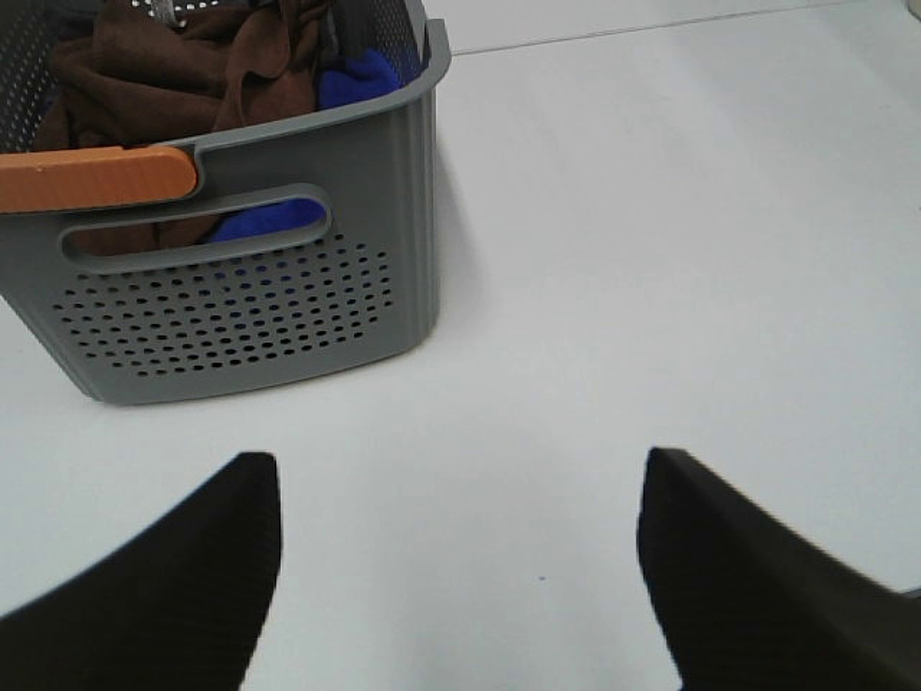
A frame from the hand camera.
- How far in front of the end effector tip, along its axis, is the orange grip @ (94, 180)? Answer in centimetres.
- 19.0 cm ahead.
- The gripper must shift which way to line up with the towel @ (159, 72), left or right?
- Left for the towel @ (159, 72).
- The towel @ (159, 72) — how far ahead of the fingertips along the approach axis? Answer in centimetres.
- Still 37.2 cm.
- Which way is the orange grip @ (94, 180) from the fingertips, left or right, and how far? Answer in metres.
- About 0.144 m left.
